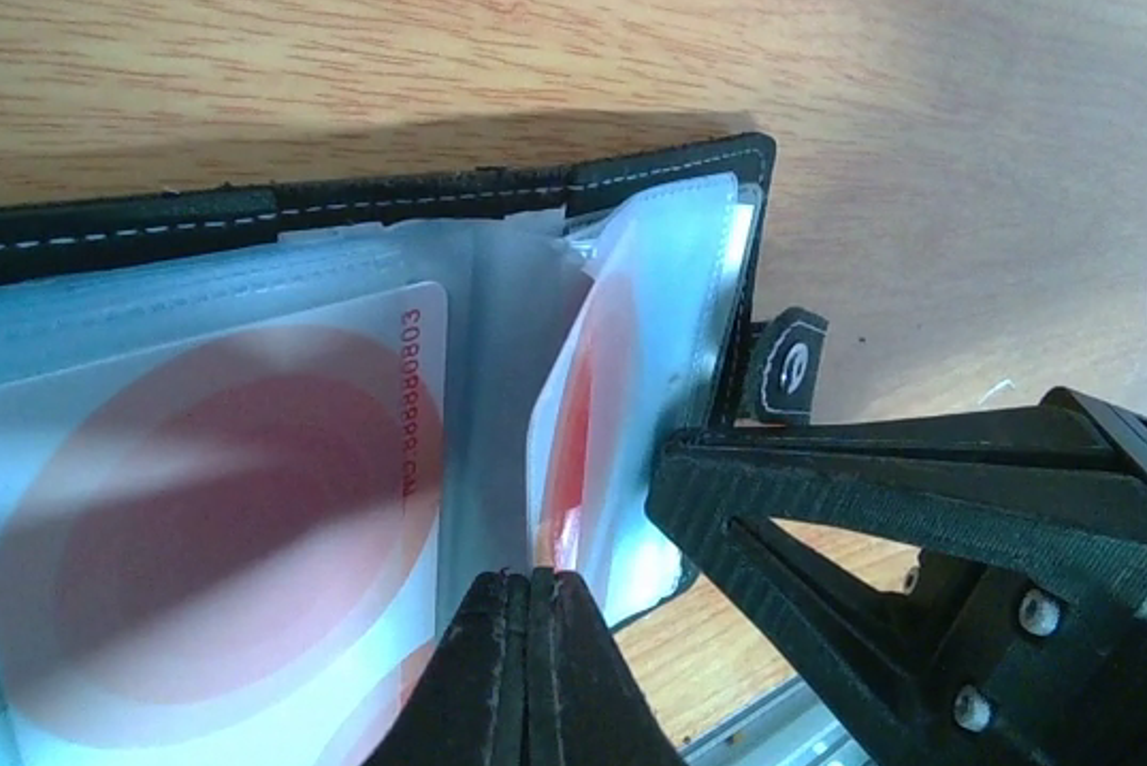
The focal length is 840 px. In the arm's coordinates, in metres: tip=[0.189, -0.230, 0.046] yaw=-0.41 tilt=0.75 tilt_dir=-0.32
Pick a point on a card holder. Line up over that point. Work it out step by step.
Card holder: pixel (105, 391)
Where the gripper would land: (385, 506)
Offset right in the image ≈ -0.032 m
Offset up in the image ≈ 0.030 m
Image right, in the arm's axes = (cos(yaw), sin(yaw)) = (cos(-0.41), sin(-0.41)) = (0.917, -0.399)
Image up, in the arm's axes = (-sin(yaw), cos(yaw)) = (0.399, 0.917)
Move = offset right × image right + offset up × image up = -0.032 × (0.917, -0.399) + 0.030 × (0.399, 0.917) = (-0.017, 0.040) m
Goal = tip + move = (0.189, -0.230) + (-0.017, 0.040) = (0.172, -0.190) m
Length of the move = √((-0.017)² + 0.040²) = 0.043 m
Lined up before moving (within 0.02 m)? 0.043 ≥ 0.02, so no
